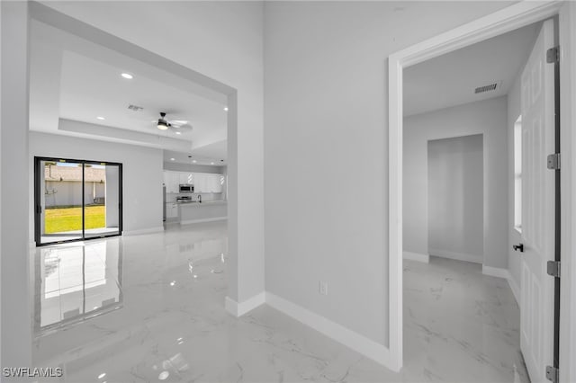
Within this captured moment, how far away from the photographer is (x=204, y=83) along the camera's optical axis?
2.28 m

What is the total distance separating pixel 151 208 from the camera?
748 cm

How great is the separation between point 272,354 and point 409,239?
11.7 feet

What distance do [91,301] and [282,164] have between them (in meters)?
2.89

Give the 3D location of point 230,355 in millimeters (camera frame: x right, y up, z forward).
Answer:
(-468, -1344, 1832)

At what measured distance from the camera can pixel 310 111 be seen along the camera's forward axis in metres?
2.20

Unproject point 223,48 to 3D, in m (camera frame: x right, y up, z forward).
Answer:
(-0.66, 1.46, 2.29)

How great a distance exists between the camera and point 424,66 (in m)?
2.61

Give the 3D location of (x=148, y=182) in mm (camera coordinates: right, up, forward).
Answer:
(-4630, 313, 7406)

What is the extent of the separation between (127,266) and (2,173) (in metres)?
3.56

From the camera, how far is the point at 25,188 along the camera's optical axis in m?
1.24

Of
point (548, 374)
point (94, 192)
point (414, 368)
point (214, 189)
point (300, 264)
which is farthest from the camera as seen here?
point (214, 189)

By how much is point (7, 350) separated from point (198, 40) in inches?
98.6

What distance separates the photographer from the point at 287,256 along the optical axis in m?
2.44

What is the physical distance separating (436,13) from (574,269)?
1.68 meters

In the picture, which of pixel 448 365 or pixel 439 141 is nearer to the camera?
pixel 448 365

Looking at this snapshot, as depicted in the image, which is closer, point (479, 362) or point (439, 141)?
point (479, 362)

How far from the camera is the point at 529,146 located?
158 centimetres

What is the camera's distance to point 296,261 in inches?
92.9

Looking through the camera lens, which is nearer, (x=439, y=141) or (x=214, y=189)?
(x=439, y=141)

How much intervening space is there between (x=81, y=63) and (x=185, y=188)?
8.11 metres

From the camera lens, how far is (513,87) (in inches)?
121

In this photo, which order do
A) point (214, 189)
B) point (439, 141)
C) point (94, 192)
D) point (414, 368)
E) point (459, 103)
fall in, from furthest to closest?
point (214, 189)
point (94, 192)
point (439, 141)
point (459, 103)
point (414, 368)
